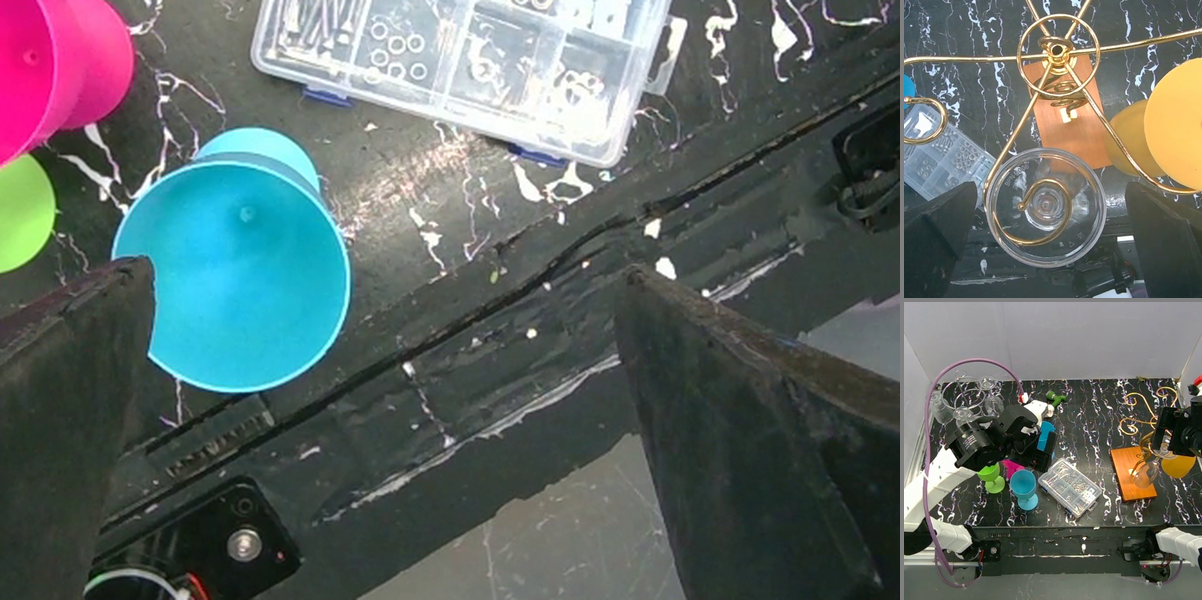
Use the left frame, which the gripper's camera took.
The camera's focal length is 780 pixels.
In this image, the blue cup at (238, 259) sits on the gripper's left.
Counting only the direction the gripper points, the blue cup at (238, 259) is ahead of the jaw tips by 4.4 in.
